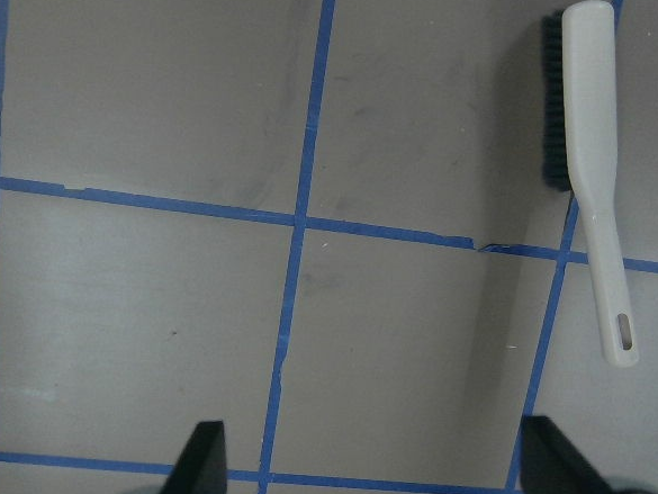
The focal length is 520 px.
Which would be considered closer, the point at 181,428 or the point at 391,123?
the point at 391,123

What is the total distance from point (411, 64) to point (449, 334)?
0.779ft

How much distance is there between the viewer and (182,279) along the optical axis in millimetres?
441

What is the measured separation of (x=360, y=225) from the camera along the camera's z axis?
44.5 cm

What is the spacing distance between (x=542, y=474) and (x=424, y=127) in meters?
0.341

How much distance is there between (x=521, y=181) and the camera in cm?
44.9

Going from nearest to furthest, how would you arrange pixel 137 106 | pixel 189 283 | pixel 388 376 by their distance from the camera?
pixel 137 106
pixel 189 283
pixel 388 376

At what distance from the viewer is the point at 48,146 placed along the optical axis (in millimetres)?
412

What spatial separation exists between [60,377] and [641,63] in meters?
0.566

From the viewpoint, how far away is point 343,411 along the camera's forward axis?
47.7 centimetres

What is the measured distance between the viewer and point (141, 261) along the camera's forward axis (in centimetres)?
43.5

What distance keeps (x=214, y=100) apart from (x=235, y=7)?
0.073m

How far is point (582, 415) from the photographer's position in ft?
1.636

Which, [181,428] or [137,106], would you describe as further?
[181,428]

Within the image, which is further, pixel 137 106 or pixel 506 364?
pixel 506 364

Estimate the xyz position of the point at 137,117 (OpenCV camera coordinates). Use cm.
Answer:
(-15.2, -10.3, 41.3)

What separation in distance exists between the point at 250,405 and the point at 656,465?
1.346 feet

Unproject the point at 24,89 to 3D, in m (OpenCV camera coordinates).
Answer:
(-0.235, -0.122, 0.402)

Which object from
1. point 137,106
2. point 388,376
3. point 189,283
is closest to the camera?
point 137,106

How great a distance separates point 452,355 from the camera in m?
0.475

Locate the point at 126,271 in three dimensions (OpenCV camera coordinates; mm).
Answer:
(-169, 21, 436)

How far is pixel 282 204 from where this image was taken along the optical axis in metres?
0.436

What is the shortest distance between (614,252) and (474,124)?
150 mm
